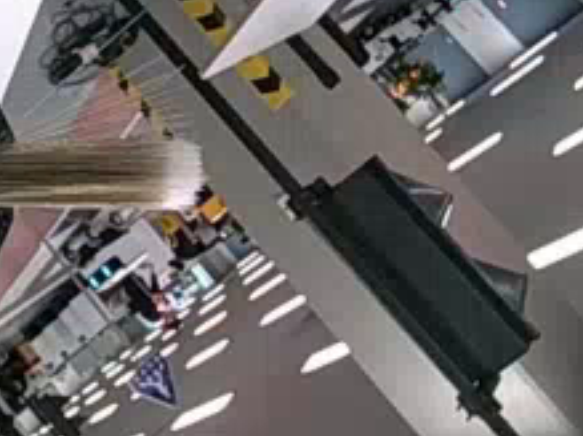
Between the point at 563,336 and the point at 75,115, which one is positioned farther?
the point at 75,115

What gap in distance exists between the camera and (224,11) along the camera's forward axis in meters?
2.552

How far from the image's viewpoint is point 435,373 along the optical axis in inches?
111.44

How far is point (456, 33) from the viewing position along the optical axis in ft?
41.071

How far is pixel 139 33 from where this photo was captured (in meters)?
2.665

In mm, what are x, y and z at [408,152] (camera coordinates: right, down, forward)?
(556, -323, 2937)

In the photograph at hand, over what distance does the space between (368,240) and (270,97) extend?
985 millimetres

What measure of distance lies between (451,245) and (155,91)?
1663 mm

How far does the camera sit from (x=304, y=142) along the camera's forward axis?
102.92 inches

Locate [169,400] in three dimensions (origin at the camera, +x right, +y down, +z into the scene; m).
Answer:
(-1.076, 1.591, 5.023)

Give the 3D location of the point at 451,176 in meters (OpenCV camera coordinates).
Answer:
(0.779, -0.211, 3.044)

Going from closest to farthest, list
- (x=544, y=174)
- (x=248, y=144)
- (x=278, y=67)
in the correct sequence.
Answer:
(x=248, y=144) → (x=278, y=67) → (x=544, y=174)

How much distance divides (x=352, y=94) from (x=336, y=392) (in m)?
2.886

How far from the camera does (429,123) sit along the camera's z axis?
13.058 meters

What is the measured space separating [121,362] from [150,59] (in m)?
8.360

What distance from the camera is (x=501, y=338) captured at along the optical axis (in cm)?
182.6

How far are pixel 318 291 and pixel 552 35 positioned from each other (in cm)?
1118.9

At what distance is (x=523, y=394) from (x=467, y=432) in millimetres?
367

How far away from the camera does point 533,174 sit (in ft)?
20.744

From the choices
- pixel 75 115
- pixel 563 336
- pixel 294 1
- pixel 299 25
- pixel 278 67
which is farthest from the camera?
pixel 75 115

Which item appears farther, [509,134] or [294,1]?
[509,134]

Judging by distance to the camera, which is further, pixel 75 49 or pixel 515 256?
pixel 515 256

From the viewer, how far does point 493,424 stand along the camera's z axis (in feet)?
5.967
